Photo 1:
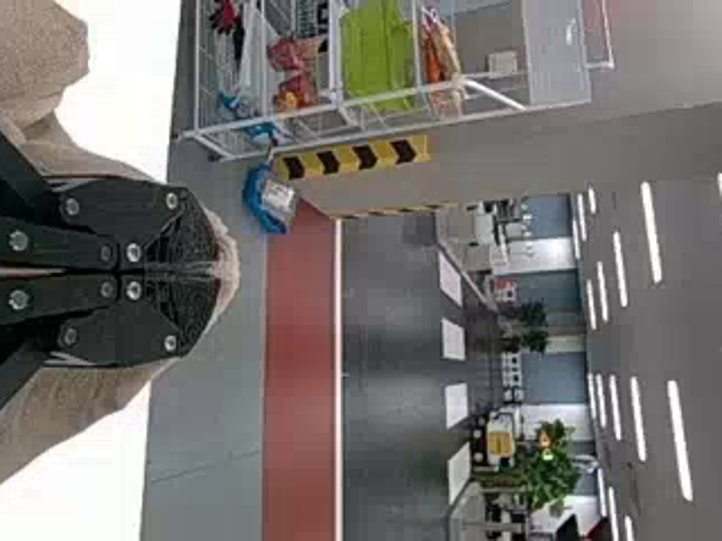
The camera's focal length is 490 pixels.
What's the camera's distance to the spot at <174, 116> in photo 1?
Approximately 1.78 meters.
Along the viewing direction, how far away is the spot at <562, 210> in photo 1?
Approximately 13.32 meters.
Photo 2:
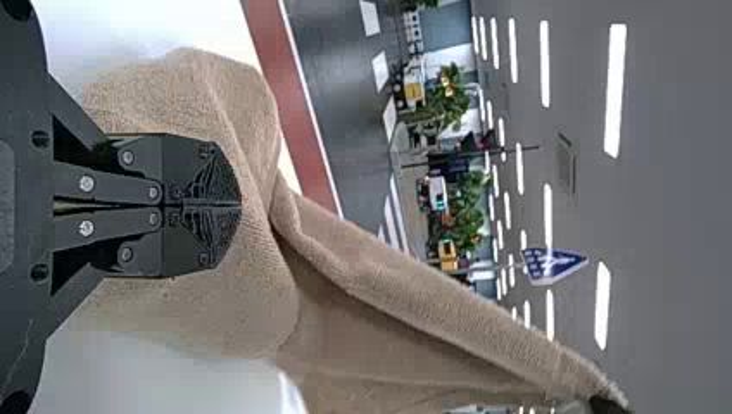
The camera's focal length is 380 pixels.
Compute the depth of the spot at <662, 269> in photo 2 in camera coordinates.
Approximately 3.23 meters.
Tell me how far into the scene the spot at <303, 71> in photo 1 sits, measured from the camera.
Approximately 1.79 meters.
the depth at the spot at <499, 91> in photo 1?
Approximately 2.06 meters.
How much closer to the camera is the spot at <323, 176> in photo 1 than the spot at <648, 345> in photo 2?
1.11 meters.
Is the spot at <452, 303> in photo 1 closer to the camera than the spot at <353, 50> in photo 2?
No.
